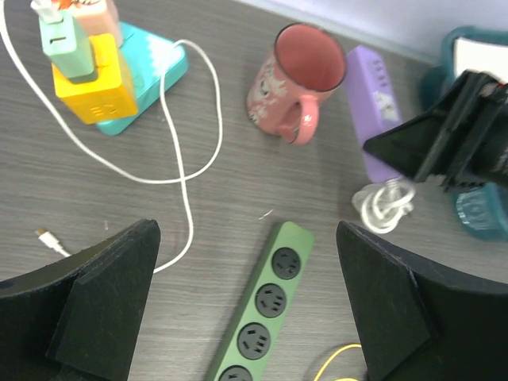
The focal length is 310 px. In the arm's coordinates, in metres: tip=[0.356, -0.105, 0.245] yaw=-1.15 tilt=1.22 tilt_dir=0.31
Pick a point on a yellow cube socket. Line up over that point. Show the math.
Yellow cube socket: at (106, 98)
Going straight down, the gripper lands at: (193, 269)
Error right in the image ≈ -0.101 m
Error up in the image ≈ 0.151 m
Image right, in the arm's axes = (cos(yaw), sin(yaw)) = (cos(-1.15), sin(-1.15)) = (0.408, -0.913)
Image up, in the arm's axes = (-sin(yaw), cos(yaw)) = (0.913, 0.408)
Move = error right · image right + error up · image up = -0.101 · (0.408, -0.913) + 0.151 · (0.913, 0.408) = (0.097, 0.154) m
Target = tip + move = (0.356, -0.105) + (0.097, 0.154) = (0.453, 0.049) m
Length of the move = √(0.097² + 0.154²) = 0.182 m
Lined up before the move (within 0.02 m)? 0.182 ≥ 0.02, so no
